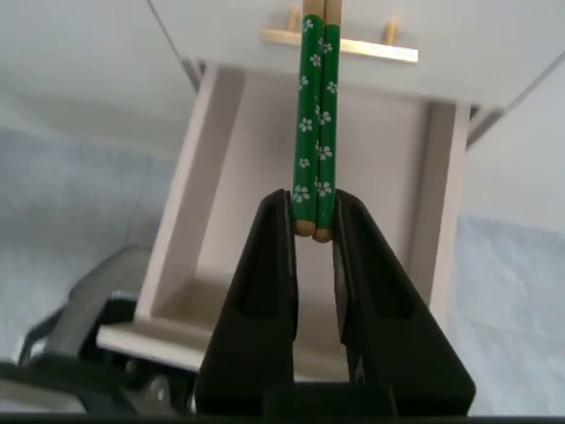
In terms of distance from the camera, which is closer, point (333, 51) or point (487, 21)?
point (333, 51)

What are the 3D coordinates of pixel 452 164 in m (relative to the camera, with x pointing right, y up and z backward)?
(0.213, 0.060, -0.483)

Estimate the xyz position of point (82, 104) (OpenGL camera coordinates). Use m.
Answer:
(-0.365, 0.197, -0.701)

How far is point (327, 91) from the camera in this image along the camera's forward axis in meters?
0.133

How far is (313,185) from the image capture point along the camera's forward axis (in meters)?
0.122

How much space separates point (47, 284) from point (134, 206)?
0.303 meters

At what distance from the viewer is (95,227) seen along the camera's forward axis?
103.0 cm

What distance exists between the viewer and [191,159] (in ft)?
1.680

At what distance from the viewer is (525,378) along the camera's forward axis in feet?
2.874

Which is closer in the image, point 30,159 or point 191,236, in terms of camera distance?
point 191,236

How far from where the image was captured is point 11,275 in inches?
40.26

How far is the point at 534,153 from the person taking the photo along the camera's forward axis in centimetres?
53.5

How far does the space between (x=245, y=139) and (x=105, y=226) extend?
585 millimetres

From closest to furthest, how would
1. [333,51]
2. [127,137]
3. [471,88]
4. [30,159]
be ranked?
1. [333,51]
2. [471,88]
3. [127,137]
4. [30,159]

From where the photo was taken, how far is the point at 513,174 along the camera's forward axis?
618 mm

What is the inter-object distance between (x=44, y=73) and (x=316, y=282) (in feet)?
1.756

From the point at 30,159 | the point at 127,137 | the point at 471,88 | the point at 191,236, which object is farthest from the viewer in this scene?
the point at 30,159

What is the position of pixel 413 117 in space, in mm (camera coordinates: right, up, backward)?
(214, 155, -629)

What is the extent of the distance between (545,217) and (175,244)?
0.721 metres

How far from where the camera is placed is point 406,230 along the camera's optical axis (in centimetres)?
60.4

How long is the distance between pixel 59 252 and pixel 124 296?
374 millimetres

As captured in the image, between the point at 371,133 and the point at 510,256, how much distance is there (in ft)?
1.827

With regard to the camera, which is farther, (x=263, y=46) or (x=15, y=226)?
(x=15, y=226)
